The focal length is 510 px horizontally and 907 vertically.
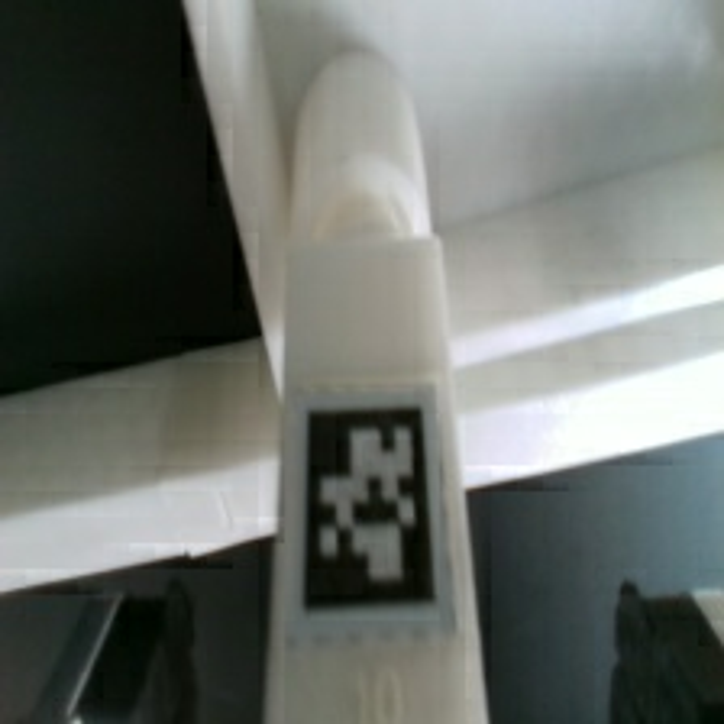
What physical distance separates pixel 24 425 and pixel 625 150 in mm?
182

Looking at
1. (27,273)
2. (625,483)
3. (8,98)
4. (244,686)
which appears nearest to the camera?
(8,98)

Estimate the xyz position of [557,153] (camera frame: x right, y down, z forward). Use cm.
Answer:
(5.1, -3.1, 13.8)

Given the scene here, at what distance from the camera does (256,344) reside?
0.161 metres

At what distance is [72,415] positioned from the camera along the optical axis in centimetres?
15.8

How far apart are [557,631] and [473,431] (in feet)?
0.458

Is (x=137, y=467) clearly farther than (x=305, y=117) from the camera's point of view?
Yes

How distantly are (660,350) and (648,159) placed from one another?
0.098 feet

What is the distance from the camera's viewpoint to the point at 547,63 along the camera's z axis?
127 millimetres

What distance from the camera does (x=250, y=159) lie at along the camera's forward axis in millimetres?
107

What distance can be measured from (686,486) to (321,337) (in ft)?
0.594

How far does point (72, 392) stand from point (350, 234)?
0.340 ft

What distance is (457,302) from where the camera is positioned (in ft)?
0.472

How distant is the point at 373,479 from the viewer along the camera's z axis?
8.6cm

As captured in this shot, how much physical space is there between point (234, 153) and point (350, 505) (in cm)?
4.9

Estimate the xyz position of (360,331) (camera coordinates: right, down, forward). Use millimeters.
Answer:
(-1, -3, 96)

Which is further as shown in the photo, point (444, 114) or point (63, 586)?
point (63, 586)

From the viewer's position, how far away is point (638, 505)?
21.2 centimetres

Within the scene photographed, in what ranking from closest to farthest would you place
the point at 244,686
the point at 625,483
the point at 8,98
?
the point at 8,98
the point at 625,483
the point at 244,686

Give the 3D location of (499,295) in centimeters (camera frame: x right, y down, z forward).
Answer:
(3.7, -1.0, 14.3)

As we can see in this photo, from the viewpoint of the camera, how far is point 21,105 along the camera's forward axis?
0.416 feet

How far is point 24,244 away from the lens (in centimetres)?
14.4
